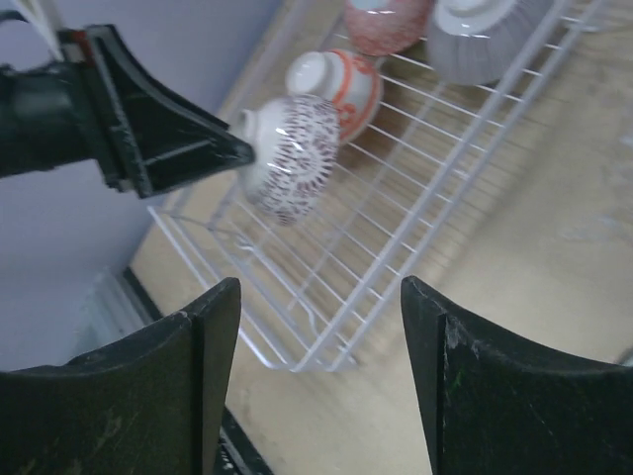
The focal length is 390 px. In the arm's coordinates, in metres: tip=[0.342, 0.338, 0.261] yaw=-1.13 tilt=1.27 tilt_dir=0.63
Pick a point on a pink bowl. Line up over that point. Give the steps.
Pink bowl: pixel (383, 27)
Spot straight below the gripper: (466, 335)
Gap right in the image ≈ -0.028 m
Gap up in the image ≈ 0.300 m
Image right, in the arm's axes = (cos(yaw), sin(yaw)) = (cos(-1.13), sin(-1.13)) = (0.427, -0.904)
Image up, in the arm's axes = (-sin(yaw), cos(yaw)) = (0.904, 0.427)
Move = gap right × image right + gap up × image up = -0.028 × (0.427, -0.904) + 0.300 × (0.904, 0.427) = (0.259, 0.153) m
New position = tip + move = (0.342, 0.338) + (0.259, 0.153) = (0.601, 0.491) m
Distance to move = √(0.259² + 0.153²) = 0.301 m
Lined up before moving (within 0.02 m)? 0.301 ≥ 0.02, so no
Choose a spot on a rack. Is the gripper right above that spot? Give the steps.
Rack: pixel (319, 277)
Spot straight below the gripper: (466, 335)
Gap right in the image ≈ -0.156 m
Gap up in the image ≈ 0.074 m
Image right, in the arm's axes = (cos(yaw), sin(yaw)) = (cos(-1.13), sin(-1.13)) = (0.427, -0.904)
Image up, in the arm's axes = (-sin(yaw), cos(yaw)) = (0.904, 0.427)
Move = gap right × image right + gap up × image up = -0.156 × (0.427, -0.904) + 0.074 × (0.904, 0.427) = (0.000, 0.173) m
New position = tip + move = (0.342, 0.338) + (0.000, 0.173) = (0.342, 0.511) m
Distance to move = √(0.000² + 0.173²) = 0.173 m
Lined up (within 0.02 m)? 0.173 ≥ 0.02, so no
